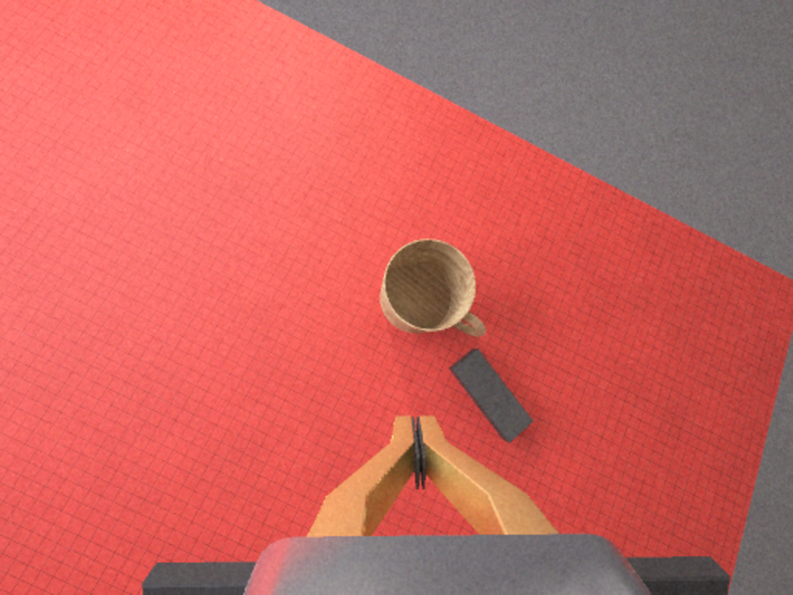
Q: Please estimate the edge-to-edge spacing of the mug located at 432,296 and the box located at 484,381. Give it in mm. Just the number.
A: 20
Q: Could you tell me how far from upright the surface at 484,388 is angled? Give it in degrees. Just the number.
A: 90
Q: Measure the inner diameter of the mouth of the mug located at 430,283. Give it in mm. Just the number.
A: 89
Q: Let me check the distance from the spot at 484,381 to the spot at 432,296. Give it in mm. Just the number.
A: 115
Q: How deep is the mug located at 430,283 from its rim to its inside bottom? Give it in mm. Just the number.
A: 81
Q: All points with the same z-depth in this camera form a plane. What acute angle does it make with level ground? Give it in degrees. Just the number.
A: 11
